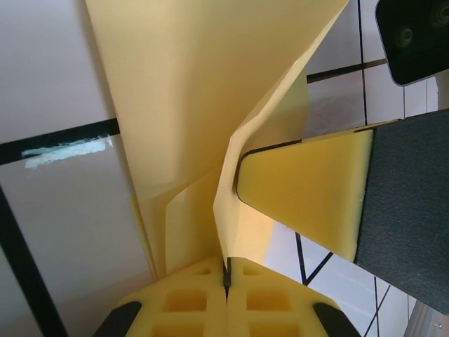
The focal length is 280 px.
<question>Could you estimate how far the thin pale yellow paper sheet at (191, 64) is from the fingertips of the gripper?
(A) 3.2 cm
(B) 6.8 cm</question>
<answer>(B) 6.8 cm</answer>
